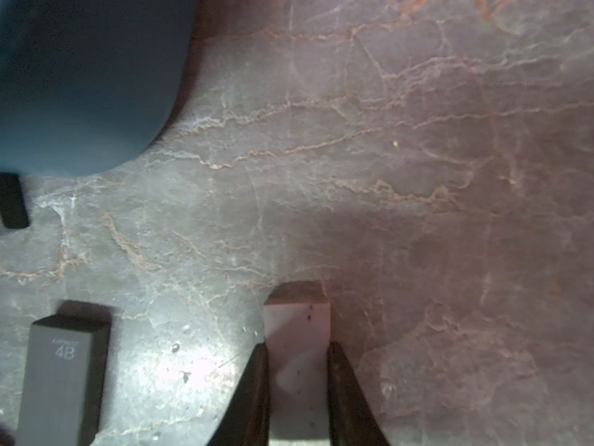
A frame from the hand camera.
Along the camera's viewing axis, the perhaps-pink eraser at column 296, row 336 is 8.8 centimetres out.
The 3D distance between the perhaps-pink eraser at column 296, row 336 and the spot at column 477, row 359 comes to 7.3 centimetres.
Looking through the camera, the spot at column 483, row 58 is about 9.7 centimetres away.
